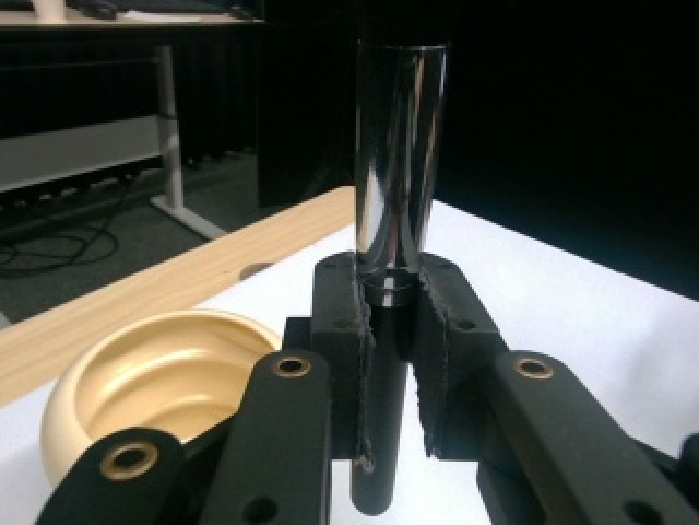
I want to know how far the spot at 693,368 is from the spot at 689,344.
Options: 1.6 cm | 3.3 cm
3.3 cm
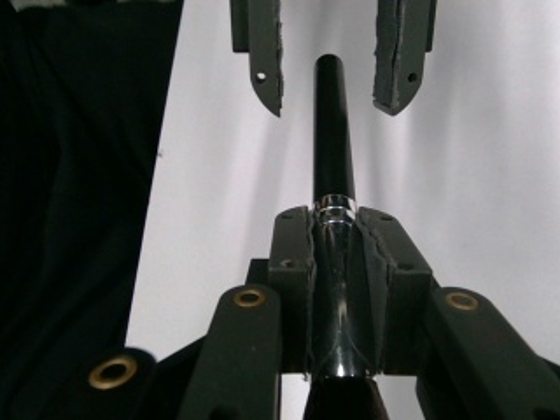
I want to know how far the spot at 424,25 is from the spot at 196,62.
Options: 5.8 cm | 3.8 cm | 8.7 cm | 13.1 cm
13.1 cm
